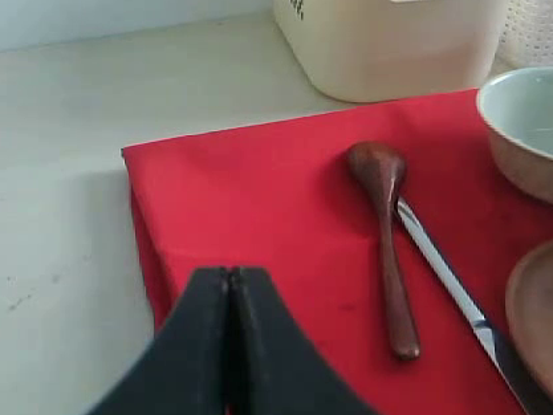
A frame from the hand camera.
From the camera's viewpoint, the closer of the red cloth at (256, 202) and the point at (131, 59) is the red cloth at (256, 202).
The depth of the point at (267, 211) is 41.9 cm.
Checking the point at (256, 387) against the point at (450, 300), the one with less depth is the point at (256, 387).
The point at (483, 334) sits 35.1 cm from the camera.
